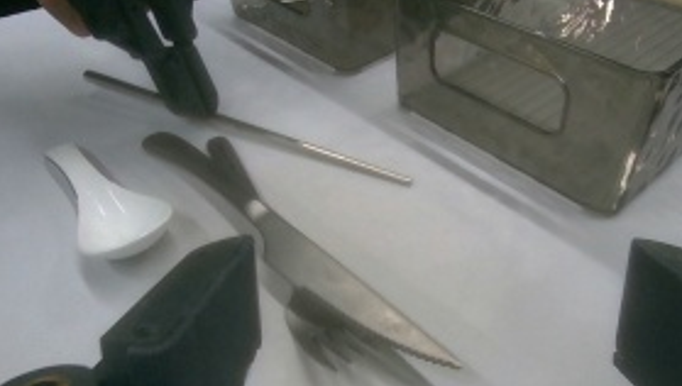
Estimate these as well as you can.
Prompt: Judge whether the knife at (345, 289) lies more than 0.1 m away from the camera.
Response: Yep.

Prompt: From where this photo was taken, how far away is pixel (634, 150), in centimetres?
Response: 21.8 cm.

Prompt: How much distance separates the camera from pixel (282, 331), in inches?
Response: 8.5 in.

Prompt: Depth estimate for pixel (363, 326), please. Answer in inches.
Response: 8.2 in.

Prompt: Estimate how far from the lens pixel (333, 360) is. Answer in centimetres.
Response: 20.3 cm.

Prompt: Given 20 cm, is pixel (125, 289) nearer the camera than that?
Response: Nope.

